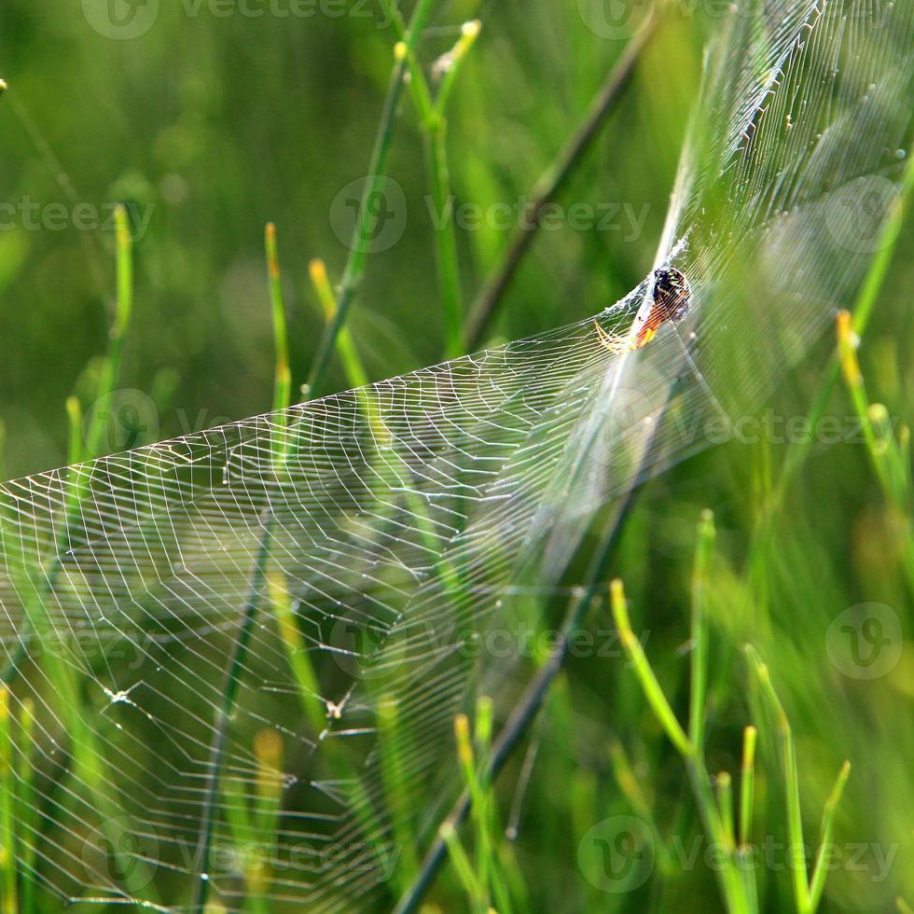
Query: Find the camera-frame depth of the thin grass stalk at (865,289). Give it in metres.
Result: about 0.26 metres
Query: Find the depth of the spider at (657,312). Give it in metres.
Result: about 0.26 metres
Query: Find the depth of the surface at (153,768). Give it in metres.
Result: about 0.32 metres
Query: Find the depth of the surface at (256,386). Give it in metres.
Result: about 0.37 metres
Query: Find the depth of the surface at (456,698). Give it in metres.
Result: about 0.30 metres
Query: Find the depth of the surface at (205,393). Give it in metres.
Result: about 0.37 metres
